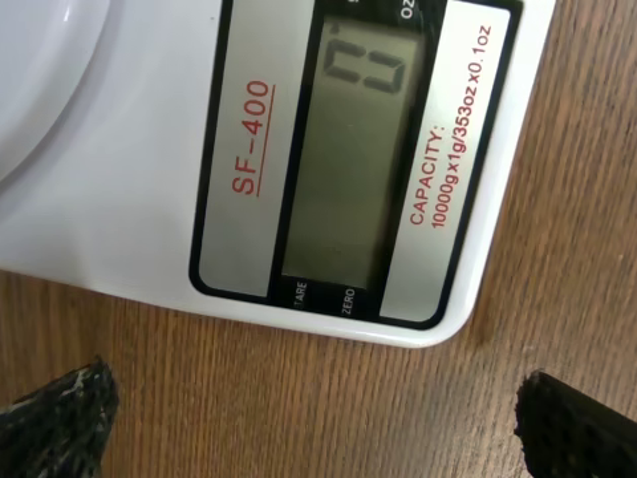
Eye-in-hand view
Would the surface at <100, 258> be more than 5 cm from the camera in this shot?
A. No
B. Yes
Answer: B
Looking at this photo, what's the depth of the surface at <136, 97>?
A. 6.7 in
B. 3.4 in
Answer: B
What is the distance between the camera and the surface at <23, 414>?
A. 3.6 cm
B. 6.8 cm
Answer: B
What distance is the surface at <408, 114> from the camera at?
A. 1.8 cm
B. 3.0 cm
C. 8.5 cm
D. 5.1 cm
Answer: C
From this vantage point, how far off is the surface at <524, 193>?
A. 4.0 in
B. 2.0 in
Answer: A
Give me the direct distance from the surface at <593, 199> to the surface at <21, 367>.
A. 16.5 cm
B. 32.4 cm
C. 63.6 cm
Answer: A
